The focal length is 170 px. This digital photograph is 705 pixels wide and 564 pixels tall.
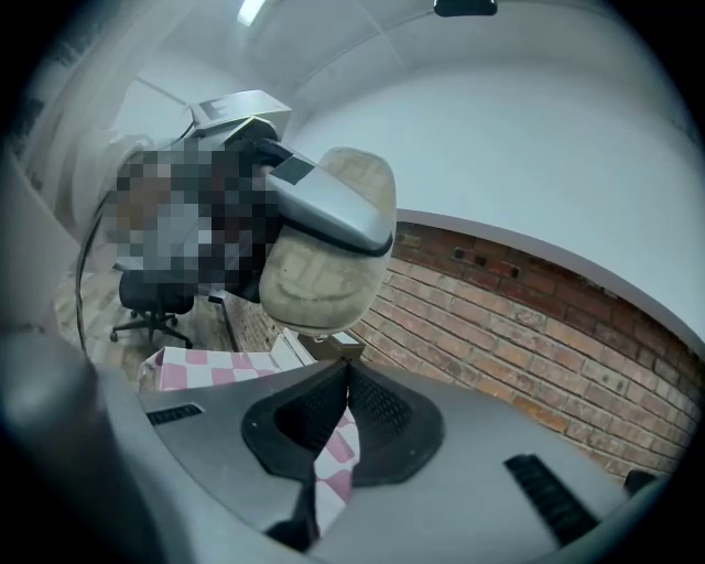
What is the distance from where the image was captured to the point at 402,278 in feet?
2.05

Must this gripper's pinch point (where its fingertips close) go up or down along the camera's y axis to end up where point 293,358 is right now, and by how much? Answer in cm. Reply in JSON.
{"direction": "down", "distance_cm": 19.9}

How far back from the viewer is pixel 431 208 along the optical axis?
479 millimetres

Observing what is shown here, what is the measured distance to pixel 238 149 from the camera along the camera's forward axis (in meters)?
0.09

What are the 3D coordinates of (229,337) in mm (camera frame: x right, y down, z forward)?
(-1376, 630, 1539)

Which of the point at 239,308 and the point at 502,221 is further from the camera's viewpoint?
the point at 239,308

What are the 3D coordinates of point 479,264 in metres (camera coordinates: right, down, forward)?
(0.416, -0.053, 0.472)

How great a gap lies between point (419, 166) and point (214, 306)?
278.1cm

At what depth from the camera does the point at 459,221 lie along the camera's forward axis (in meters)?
0.44

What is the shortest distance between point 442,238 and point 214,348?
6.586 feet

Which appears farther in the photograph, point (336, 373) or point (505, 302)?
point (505, 302)

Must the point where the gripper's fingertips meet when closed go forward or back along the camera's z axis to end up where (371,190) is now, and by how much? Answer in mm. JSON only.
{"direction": "forward", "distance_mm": 20}

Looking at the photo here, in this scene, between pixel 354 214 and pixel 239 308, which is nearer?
pixel 354 214

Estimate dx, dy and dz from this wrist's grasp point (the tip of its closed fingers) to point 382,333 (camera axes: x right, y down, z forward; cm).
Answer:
(11.6, 14.5, 50.0)

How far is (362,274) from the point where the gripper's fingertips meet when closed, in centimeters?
5.9

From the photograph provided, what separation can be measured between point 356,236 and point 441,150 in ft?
2.31

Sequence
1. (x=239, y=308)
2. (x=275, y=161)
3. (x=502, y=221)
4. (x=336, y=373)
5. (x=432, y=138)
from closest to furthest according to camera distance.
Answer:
(x=336, y=373), (x=275, y=161), (x=502, y=221), (x=432, y=138), (x=239, y=308)

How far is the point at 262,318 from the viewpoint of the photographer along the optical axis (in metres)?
1.16

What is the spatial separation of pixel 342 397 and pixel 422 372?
1.726ft

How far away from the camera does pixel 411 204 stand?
0.53 meters

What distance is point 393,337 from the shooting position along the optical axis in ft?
1.89

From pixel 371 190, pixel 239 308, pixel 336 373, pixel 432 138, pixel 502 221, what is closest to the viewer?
pixel 336 373

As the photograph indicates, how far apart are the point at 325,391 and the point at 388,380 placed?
2.8 centimetres

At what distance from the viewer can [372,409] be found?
0.06m

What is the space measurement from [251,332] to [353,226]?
148.6cm

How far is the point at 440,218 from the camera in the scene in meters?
0.48

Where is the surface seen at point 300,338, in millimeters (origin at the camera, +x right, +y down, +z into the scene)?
(-192, 207, 560)
